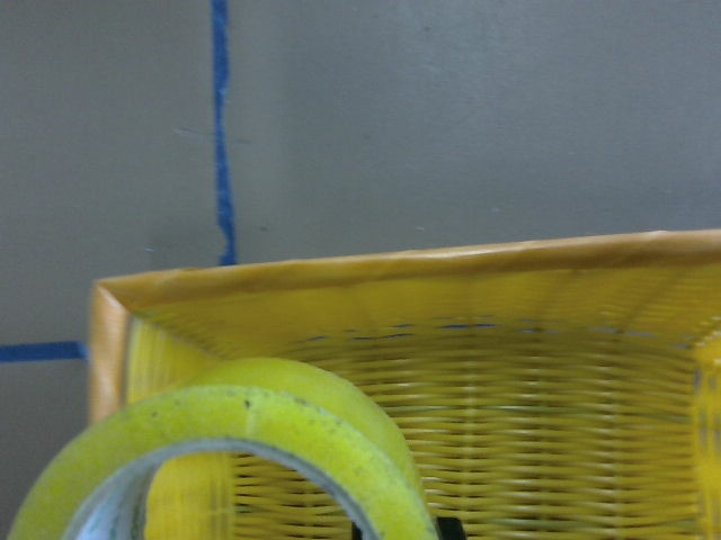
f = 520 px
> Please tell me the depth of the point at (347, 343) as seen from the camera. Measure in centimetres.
25.2
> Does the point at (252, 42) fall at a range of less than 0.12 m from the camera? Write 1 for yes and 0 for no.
0
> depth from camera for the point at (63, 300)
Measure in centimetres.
29.7
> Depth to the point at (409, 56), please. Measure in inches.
11.0
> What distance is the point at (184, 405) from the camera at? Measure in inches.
4.3
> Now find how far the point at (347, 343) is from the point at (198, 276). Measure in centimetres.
8.0
